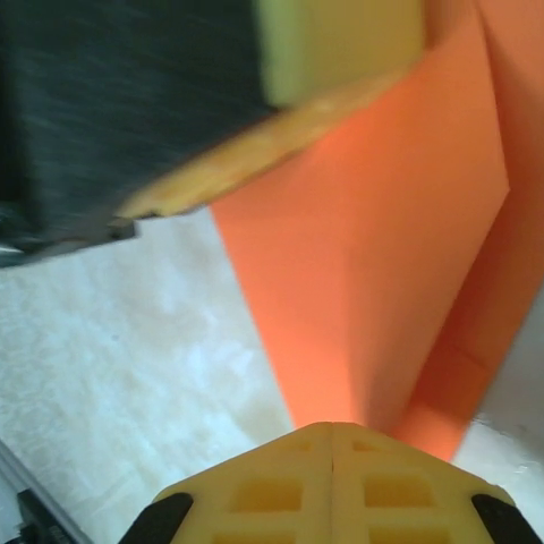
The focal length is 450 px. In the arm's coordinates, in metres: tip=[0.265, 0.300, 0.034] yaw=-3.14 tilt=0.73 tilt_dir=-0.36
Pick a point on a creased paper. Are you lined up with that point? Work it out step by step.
Creased paper: pixel (366, 249)
Spot straight below the gripper: (397, 401)
Gap right in the picture ≈ -0.009 m
Gap up in the picture ≈ 0.038 m
Picture right, in the arm's axes = (cos(yaw), sin(yaw)) = (cos(-3.14), sin(-3.14)) = (-1.000, -0.002)
Picture up, in the arm's axes = (-sin(yaw), cos(yaw)) = (0.002, -1.000)
Move = gap right × picture right + gap up × picture up = -0.009 × (-1.000, -0.002) + 0.038 × (0.002, -1.000) = (0.009, -0.038) m
New position = tip + move = (0.265, 0.300) + (0.009, -0.038) = (0.274, 0.262) m
Distance to move = √(0.009² + (-0.038)²) = 0.039 m
Lined up (within 0.02 m)? 0.039 ≥ 0.02, so no
